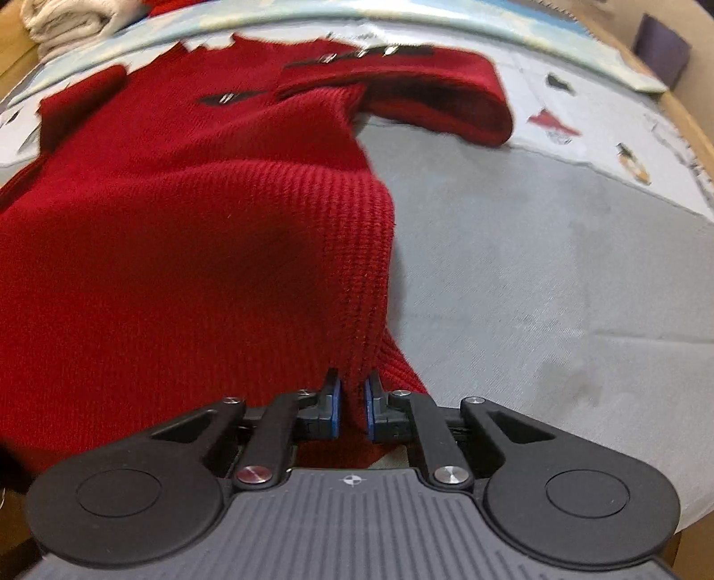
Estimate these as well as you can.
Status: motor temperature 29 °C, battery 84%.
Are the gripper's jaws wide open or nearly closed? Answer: The gripper is nearly closed, with its two fingertips close together.
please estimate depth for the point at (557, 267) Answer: Approximately 222 millimeters.
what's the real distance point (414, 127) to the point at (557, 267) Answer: That's roughly 182 millimeters.
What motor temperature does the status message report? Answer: 29 °C
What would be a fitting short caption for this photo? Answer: Gripper at a red knit garment on a table
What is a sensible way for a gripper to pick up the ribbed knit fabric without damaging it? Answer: Pinch a fold of it gently and lift slowly so the knit doesn't snag or stretch.
